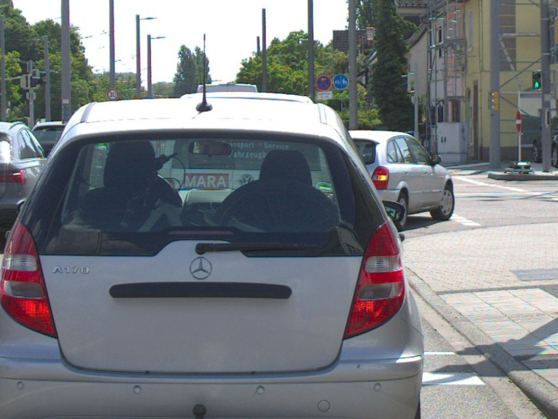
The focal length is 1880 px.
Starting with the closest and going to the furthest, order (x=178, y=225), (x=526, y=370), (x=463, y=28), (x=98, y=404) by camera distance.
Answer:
(x=98, y=404), (x=178, y=225), (x=526, y=370), (x=463, y=28)

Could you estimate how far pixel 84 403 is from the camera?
22.3 feet

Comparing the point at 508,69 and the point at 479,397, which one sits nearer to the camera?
the point at 479,397

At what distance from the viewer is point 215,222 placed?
25.7 feet

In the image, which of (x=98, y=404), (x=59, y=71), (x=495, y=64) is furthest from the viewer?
(x=495, y=64)

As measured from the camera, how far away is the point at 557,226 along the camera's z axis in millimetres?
26700

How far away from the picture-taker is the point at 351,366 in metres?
6.87

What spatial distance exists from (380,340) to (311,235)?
0.47 metres

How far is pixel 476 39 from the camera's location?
7131 centimetres

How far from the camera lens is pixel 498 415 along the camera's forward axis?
9637 millimetres

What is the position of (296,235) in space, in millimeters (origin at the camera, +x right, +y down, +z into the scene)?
(63, 92, 6841)

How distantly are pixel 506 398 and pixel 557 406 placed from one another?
53 centimetres

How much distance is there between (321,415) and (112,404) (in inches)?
29.8

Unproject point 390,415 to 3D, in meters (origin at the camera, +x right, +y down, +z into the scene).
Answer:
(0.40, 0.74, 6.85)

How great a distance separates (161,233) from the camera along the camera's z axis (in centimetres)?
782

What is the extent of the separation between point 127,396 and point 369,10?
65900mm

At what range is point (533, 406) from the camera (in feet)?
33.0

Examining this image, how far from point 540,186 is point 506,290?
75.1ft

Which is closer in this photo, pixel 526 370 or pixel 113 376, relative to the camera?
pixel 113 376

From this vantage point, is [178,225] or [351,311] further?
[178,225]

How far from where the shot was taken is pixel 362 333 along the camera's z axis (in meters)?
6.90

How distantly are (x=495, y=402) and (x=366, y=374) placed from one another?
3.25 metres

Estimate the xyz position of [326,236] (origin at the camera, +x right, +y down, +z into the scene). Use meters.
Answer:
(0.17, 0.10, 6.98)
